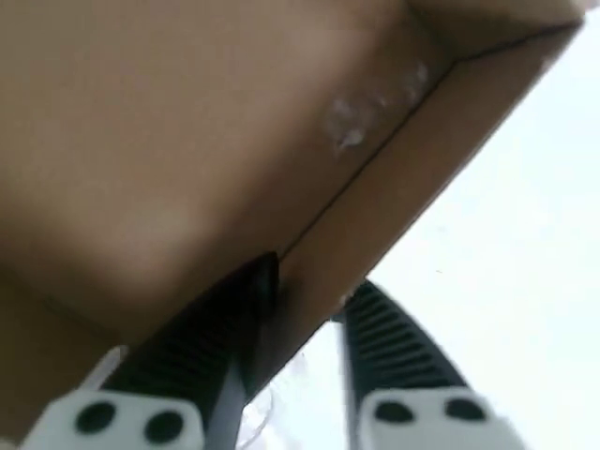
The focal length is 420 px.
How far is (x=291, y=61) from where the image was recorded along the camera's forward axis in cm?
14.0

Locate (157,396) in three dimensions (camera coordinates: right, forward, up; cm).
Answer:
(-2.9, 8.1, -3.3)

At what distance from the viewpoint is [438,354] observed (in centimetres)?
9.3

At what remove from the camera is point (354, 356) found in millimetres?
94

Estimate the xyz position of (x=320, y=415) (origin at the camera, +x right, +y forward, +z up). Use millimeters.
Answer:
(5, 173, -78)

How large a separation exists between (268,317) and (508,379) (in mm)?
117

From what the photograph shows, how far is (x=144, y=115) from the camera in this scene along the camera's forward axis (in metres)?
0.137

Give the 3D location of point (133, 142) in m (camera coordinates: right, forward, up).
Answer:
(-0.057, 0.139, 0.027)

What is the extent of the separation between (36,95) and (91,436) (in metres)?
0.109

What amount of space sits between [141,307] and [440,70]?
13.5 cm

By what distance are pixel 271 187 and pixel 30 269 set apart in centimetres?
8.6

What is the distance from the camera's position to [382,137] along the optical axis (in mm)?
150

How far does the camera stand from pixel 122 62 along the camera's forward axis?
5.22 inches

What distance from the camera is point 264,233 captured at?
154 millimetres

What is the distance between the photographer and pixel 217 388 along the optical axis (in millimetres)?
86

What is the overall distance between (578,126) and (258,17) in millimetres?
124

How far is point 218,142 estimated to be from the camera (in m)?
0.144

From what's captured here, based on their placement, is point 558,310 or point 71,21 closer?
point 71,21

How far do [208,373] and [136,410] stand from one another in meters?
0.018
